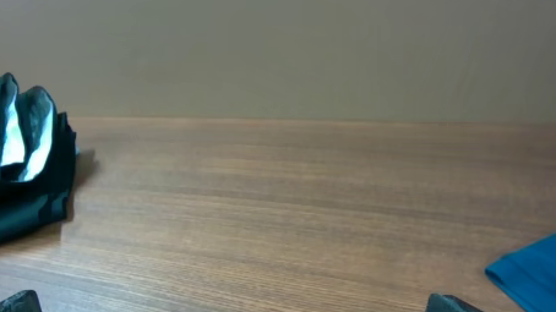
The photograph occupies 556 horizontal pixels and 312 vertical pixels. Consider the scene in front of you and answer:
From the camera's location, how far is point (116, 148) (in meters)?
0.61

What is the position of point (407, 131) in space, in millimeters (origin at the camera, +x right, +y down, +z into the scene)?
(179, -34, 575)

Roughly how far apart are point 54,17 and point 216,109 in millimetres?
329

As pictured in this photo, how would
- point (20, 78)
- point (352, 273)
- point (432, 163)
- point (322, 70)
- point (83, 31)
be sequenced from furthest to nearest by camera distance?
point (20, 78) → point (83, 31) → point (322, 70) → point (432, 163) → point (352, 273)

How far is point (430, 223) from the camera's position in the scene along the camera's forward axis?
0.40 meters

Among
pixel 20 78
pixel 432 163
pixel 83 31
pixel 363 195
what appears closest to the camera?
pixel 363 195

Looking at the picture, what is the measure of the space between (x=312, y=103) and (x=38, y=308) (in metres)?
0.56

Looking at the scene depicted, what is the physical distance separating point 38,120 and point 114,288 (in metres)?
0.30

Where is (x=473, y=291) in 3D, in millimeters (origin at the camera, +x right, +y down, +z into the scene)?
(153, 107, 322)

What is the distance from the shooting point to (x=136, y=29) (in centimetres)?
63.7

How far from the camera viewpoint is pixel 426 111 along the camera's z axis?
587 mm

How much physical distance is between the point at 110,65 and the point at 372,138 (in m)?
0.46

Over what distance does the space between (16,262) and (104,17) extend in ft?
1.40

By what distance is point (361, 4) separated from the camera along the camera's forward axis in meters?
0.54

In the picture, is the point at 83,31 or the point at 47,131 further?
the point at 83,31

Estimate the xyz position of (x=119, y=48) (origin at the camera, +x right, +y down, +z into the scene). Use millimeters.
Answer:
(-272, -185, 663)

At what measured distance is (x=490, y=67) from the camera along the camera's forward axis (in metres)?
0.54

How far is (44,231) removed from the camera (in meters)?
0.43

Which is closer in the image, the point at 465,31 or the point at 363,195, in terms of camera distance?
the point at 363,195

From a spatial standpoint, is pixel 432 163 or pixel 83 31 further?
pixel 83 31

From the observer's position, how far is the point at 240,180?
49.9 centimetres

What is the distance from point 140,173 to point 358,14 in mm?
366

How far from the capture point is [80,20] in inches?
25.79
